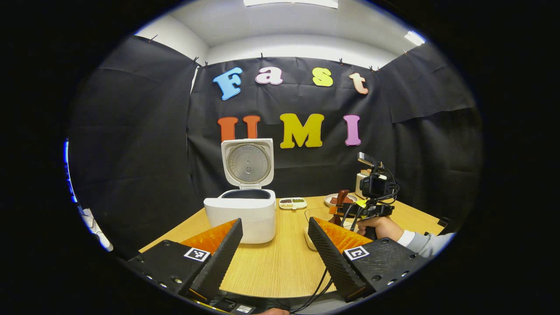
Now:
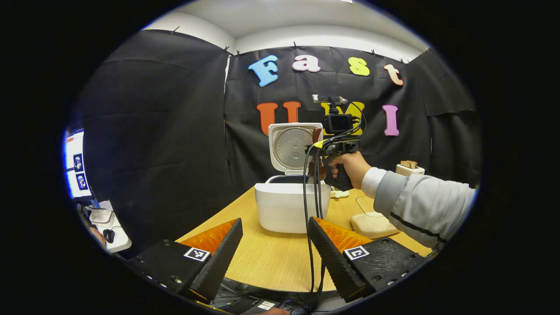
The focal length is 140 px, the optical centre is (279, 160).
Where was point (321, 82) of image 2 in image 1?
[282, 95]
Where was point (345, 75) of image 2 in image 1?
[307, 87]
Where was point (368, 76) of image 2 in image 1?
[330, 86]
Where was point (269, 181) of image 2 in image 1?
[222, 195]
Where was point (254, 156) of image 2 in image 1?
[216, 170]
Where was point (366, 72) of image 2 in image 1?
[329, 83]
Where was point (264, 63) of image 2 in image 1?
[228, 76]
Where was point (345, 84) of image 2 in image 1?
[306, 96]
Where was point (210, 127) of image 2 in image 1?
[173, 141]
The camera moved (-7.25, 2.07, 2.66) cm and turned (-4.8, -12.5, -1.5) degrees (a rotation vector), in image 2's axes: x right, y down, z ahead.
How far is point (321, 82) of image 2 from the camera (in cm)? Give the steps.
Same point in image 1: (282, 95)
Lens distortion: too large to triangulate
Depth ≈ 81.3 cm
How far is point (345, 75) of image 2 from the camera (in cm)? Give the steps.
Same point in image 1: (307, 87)
Lens distortion: too large to triangulate
Depth ≈ 76.0 cm
